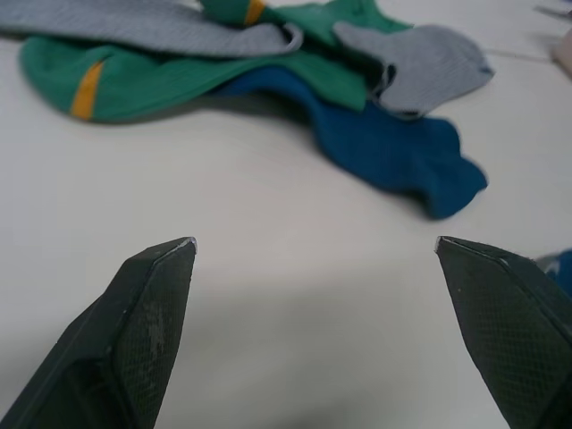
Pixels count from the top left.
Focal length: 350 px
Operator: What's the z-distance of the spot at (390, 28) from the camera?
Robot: 342 millimeters
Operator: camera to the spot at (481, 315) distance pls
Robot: 80 millimeters
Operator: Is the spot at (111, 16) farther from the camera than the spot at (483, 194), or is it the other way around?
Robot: the spot at (483, 194)
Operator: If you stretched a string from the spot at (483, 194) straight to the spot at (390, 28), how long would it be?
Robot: 193 millimeters
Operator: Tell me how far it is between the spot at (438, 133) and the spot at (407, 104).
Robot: 41 millimeters
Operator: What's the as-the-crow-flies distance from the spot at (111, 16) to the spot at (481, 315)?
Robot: 243 millimeters
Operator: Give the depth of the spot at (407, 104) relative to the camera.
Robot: 280 millimeters
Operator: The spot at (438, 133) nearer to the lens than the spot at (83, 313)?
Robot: no
